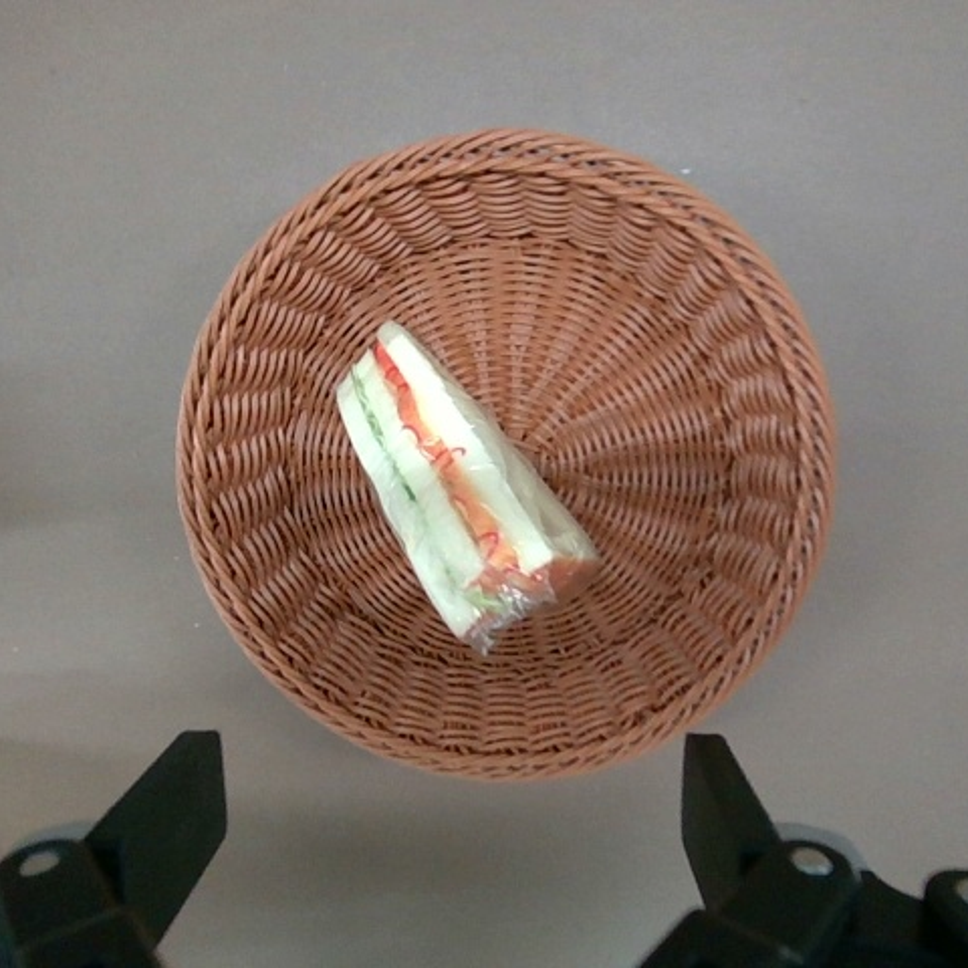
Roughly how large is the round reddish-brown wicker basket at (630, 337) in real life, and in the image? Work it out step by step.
True size ≈ 28.7 cm
Edges: (178, 454), (831, 454)
Size in the image = 831 - 178 = 653 px
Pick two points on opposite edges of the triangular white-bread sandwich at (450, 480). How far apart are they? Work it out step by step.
True size ≈ 5.8 cm
Edges: (391, 526), (506, 437)
Size in the image = sqrt((506 - 391)^2 + (526 - 437)^2) = 145 px
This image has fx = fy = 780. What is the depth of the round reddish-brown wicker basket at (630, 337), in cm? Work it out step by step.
Distance from the camera = focal length * true size / size in the image = 780 * 28.7 / 653 = 34.3 cm
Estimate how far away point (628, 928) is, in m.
0.46
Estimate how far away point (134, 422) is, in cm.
40.0
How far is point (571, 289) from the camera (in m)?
0.37
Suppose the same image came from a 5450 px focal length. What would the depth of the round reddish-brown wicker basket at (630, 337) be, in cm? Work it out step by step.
Distance from the camera = focal length * true size / size in the image = 5450 * 28.7 / 653 = 239.5 cm
